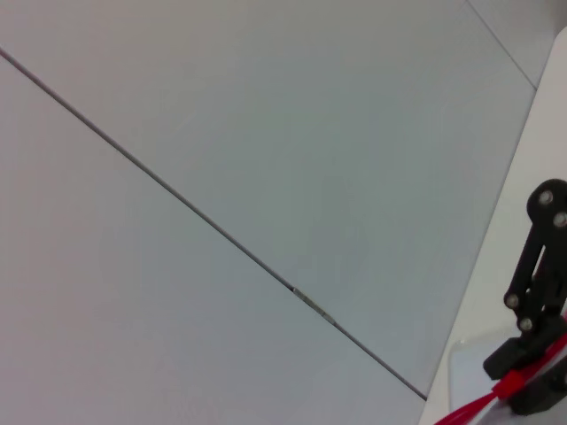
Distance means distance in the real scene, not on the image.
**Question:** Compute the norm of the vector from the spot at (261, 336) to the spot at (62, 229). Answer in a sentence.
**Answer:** The direct distance between the spot at (261, 336) and the spot at (62, 229) works out to 16.0 cm.

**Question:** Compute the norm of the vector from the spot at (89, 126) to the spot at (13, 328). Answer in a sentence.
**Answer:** The direct distance between the spot at (89, 126) and the spot at (13, 328) works out to 13.4 cm.

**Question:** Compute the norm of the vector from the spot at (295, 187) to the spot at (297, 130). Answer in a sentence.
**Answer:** The direct distance between the spot at (295, 187) and the spot at (297, 130) works out to 4.8 cm.

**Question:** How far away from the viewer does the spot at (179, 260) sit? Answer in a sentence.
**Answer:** The distance between the lens and the spot at (179, 260) is 37.6 cm.

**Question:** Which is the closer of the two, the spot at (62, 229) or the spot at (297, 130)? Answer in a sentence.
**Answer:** Between the spot at (297, 130) and the spot at (62, 229), the nearer to the camera turns out to be the spot at (62, 229).

